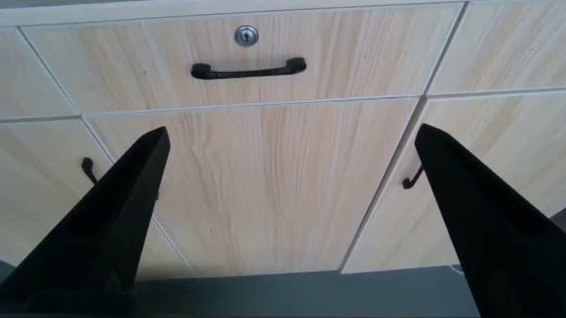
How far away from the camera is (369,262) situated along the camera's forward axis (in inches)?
43.01

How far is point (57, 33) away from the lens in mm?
316

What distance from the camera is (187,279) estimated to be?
106.5 cm

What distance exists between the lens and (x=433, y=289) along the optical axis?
3.503 feet

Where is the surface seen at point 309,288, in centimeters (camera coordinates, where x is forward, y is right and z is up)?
(105.9, 8.1, -40.6)

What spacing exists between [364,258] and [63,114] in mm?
912

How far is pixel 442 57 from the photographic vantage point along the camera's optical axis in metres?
0.40

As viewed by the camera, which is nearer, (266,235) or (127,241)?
(127,241)

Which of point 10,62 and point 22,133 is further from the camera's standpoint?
point 22,133

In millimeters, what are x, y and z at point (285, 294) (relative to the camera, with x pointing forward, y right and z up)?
(1049, 5, -422)

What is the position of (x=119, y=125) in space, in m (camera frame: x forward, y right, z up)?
(0.442, -0.223, 0.045)

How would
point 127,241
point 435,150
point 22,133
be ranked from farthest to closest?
point 22,133 > point 435,150 > point 127,241

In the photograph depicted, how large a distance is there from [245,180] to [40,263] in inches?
21.12

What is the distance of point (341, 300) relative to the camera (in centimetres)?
104.3

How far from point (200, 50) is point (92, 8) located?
0.349 ft

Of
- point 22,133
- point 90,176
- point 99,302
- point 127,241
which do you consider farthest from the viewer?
point 90,176

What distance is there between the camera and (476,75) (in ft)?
1.44

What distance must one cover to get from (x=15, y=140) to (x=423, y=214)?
0.82 meters

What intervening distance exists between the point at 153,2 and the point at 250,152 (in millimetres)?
270

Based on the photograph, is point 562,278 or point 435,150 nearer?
point 562,278

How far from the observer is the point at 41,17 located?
0.30 meters

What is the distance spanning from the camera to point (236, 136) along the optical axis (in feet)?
1.60

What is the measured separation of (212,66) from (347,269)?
0.92m
